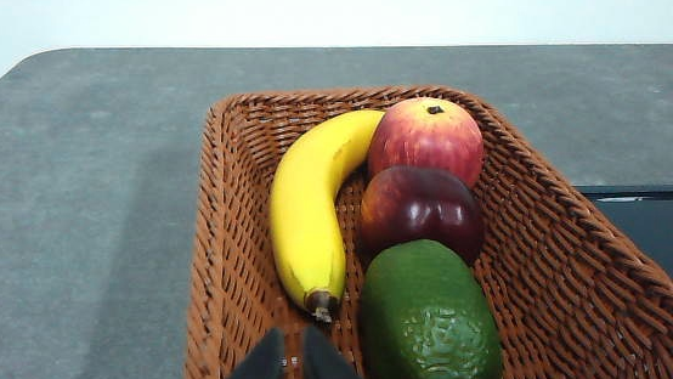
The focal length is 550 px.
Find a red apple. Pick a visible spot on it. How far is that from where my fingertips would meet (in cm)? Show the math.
Where the fingertips would meet: at (297, 343), depth ≈ 12.3 cm
Red apple: at (428, 136), depth ≈ 31.3 cm
Forward = object depth - fingertip depth = 31.3 - 12.3 = 19.0 cm
Right of the fingertips ≈ 7.6 cm
Down from the fingertips ≈ -7.2 cm
Distance = √(forward² + right² + down²) = √(19.0² + 7.6² + (-7.2)²) = 21.7 cm
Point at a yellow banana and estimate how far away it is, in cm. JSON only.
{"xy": [309, 218], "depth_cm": 28.5}
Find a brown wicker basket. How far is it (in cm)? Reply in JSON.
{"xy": [222, 283], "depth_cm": 23.2}
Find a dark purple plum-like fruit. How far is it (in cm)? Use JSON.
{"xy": [420, 207], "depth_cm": 27.2}
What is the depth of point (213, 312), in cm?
21.0
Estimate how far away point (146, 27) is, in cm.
67.1
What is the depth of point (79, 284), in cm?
31.2
